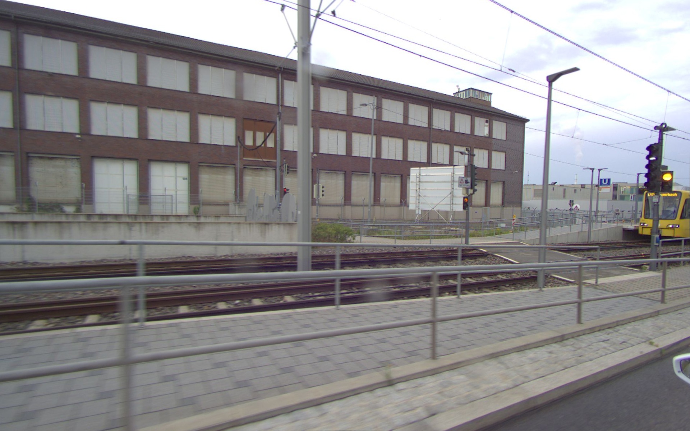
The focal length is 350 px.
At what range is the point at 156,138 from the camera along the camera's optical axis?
31.2 meters

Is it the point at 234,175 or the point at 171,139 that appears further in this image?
the point at 234,175

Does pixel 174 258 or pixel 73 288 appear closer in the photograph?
pixel 73 288

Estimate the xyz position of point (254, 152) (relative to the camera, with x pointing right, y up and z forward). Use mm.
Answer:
(-9350, 6267, 35415)

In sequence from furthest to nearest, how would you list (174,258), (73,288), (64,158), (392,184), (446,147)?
1. (446,147)
2. (392,184)
3. (64,158)
4. (174,258)
5. (73,288)

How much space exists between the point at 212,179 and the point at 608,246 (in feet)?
103

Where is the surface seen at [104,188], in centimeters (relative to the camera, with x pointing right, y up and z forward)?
(-2062, 244, 3000)

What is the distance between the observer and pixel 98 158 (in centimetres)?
2971

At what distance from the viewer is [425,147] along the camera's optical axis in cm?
4636

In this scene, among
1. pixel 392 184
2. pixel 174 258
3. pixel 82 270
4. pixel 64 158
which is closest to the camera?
pixel 82 270

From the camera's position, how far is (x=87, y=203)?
96.0ft

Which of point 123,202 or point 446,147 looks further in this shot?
point 446,147

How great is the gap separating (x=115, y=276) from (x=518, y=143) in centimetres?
6016

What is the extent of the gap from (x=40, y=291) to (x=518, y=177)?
61098 millimetres

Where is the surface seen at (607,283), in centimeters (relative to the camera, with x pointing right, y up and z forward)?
(608, -148, 829)

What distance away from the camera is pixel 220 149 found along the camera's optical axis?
3377 centimetres

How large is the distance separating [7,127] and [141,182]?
9.52m

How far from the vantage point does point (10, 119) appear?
26843 mm

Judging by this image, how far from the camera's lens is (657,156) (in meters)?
10.8

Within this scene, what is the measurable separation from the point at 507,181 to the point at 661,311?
54.8m

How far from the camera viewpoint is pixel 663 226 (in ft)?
77.3

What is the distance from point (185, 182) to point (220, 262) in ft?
82.9

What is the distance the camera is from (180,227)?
11.5 metres
